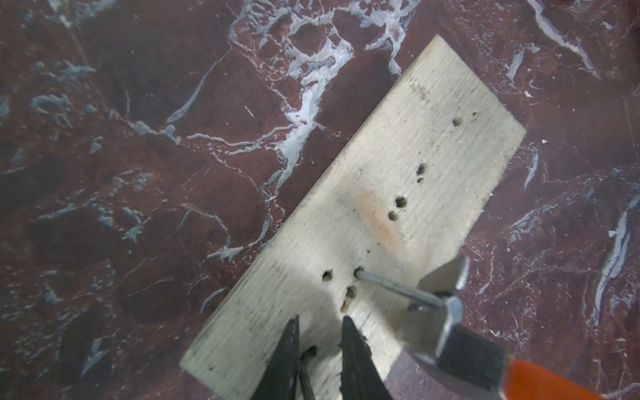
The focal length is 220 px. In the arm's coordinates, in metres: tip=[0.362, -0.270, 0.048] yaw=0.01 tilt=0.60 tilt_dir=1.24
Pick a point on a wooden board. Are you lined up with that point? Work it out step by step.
Wooden board: pixel (338, 234)
Where the gripper would land, going straight down: (316, 319)
Gap right in the image ≈ 0.010 m
Gap up in the image ≈ 0.036 m
Image right, in the arm's axes = (cos(yaw), sin(yaw)) = (cos(0.01), sin(0.01)) = (1.000, 0.010)
Image up, in the arm's axes = (-sin(yaw), cos(yaw)) = (-0.010, 1.000)
Move = gap right * image right + gap up * image up = 0.010 * (1.000, 0.010) + 0.036 * (-0.010, 1.000) = (0.010, 0.036) m
New position = tip + move = (0.362, -0.270) + (0.010, 0.036) = (0.372, -0.234) m
Distance to move = sqrt(0.010^2 + 0.036^2) = 0.037 m
Lined up (within 0.02 m)? 0.037 >= 0.02, so no
